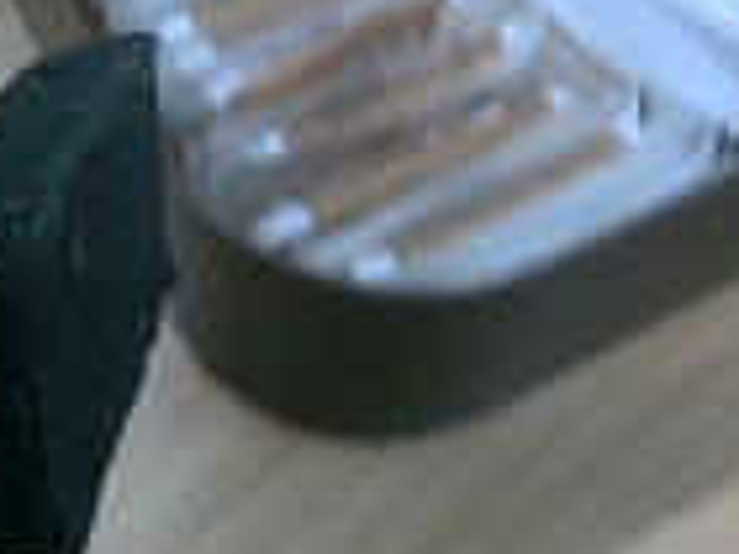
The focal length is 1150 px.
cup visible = no
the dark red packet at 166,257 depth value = not found
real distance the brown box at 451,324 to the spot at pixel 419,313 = 0.7 cm
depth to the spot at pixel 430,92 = 18.8 cm
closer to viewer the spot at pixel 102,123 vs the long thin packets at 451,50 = the spot at pixel 102,123
